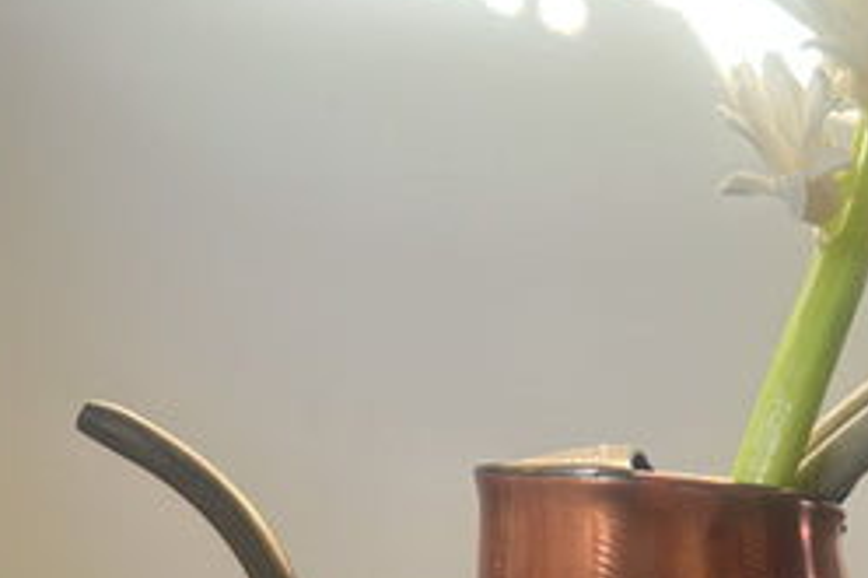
Q1. depth of the white hyacinth flower located at (789, 138)
Give it in m. Number only.
A1. 0.413

Q2. How far is the point at (180, 162) from where the picture was taken (m)? Number only.
A2. 0.608

Q3. Camera-to-point at (386, 215) range (m)? Number only.
A3. 0.603

Q4. the depth at the point at (386, 485) (m)? Number only.
A4. 0.601

Q5. I'm wondering how far the point at (386, 485) is from the white hyacinth flower located at (789, 138). Give it in m. Number only.
A5. 0.229

Q6. Estimate the distance that separates the point at (180, 162) and the point at (386, 215). Give it in m. Number only.
A6. 0.065

Q7. Report the depth value at the point at (719, 548). Give it in m. Number only.
A7. 0.397

